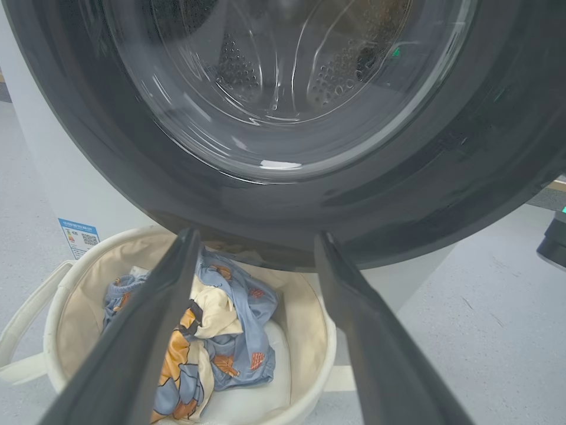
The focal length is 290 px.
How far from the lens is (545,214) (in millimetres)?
1072

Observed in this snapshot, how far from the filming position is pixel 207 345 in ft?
1.104

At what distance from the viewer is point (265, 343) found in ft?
1.160

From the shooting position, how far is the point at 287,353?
1.298 ft

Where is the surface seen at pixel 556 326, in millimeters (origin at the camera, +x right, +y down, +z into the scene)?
(633, 263, 691)

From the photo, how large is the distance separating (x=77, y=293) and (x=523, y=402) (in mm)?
742

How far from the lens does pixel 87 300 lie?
328 millimetres

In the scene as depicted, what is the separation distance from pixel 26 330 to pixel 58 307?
120mm

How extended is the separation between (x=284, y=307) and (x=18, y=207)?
687 millimetres

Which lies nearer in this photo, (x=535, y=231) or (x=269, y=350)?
(x=269, y=350)

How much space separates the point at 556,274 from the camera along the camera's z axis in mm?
832

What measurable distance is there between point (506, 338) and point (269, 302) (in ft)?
1.841

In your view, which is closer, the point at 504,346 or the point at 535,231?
the point at 504,346

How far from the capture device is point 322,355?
0.315 meters

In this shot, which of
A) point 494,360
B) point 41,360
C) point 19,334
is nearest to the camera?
point 41,360

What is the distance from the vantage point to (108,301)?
0.362m

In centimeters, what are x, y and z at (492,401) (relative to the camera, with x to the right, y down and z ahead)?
(36.5, 33.0, 52.3)

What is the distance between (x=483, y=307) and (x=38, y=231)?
1.017 m

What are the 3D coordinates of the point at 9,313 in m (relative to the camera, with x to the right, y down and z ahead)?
(-0.471, 0.174, 0.462)

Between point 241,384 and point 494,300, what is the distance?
2.183ft

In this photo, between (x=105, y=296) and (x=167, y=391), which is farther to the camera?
(x=105, y=296)

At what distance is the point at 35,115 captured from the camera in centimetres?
33.4

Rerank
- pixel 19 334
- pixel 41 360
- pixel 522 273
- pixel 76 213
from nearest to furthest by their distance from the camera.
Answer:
pixel 41 360 → pixel 19 334 → pixel 76 213 → pixel 522 273
